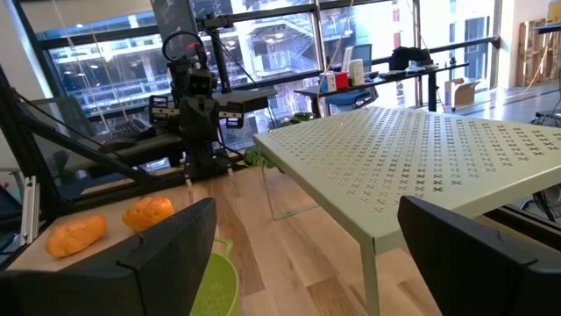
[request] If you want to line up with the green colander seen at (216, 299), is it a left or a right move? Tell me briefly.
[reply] Easy: left.
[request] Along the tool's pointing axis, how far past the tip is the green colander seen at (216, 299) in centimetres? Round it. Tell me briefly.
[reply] Roughly 13 centimetres.
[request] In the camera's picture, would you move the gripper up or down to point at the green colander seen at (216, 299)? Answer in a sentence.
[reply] It has to go down to point at the green colander seen at (216, 299).
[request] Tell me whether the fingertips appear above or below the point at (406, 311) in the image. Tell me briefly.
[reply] The fingertips appear above the point at (406, 311) in the image.
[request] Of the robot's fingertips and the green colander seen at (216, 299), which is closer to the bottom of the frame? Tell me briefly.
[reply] The green colander seen at (216, 299) is closer to the bottom edge than the robot's fingertips.
